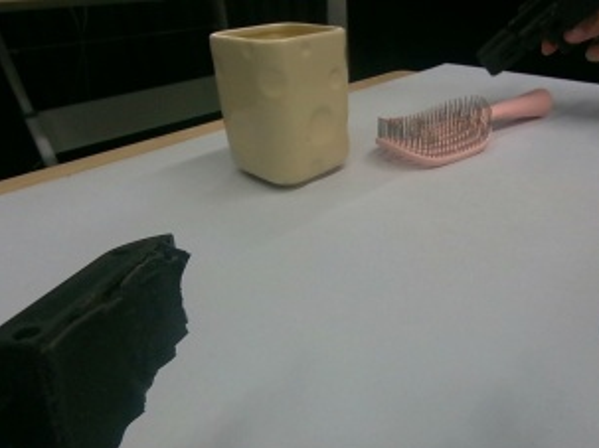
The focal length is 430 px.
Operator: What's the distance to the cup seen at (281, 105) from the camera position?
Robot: 30.6 centimetres
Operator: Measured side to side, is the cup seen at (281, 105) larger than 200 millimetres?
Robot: no
